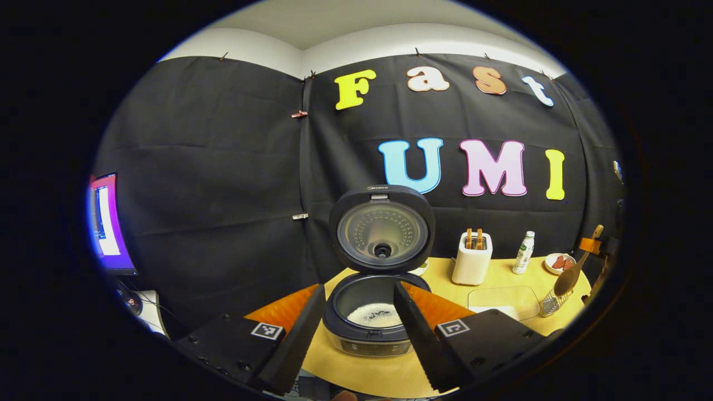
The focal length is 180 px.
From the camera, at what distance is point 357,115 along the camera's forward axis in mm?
912

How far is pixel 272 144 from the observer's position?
0.875 m

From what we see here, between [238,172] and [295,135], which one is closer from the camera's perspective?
[238,172]

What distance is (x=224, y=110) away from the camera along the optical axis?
0.586m

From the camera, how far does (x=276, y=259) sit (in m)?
0.893

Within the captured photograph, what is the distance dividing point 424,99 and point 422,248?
84.4cm

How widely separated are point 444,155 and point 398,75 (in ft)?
1.982

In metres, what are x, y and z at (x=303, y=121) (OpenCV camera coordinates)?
(-0.348, -0.601, 1.038)

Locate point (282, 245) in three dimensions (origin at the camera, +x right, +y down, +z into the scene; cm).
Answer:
(-42.6, 29.2, 94.0)

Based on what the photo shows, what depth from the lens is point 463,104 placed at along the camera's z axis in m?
0.662

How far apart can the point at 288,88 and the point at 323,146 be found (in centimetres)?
57.2

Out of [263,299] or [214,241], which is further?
[263,299]

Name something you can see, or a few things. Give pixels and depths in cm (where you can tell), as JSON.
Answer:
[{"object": "wooden spoon", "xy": [574, 273]}, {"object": "glass chopstick holder", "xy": [551, 303]}, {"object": "wooden table", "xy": [501, 279]}, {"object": "lit monitor", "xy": [108, 223]}, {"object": "rice cooker", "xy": [370, 328], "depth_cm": 23.1}, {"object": "white toaster", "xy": [472, 257], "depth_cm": 47.7}]

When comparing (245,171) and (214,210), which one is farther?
(245,171)

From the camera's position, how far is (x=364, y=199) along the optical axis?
0.350 metres

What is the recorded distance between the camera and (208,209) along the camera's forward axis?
0.584 meters

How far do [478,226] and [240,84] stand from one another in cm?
152.9

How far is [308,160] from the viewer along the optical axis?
1062 mm
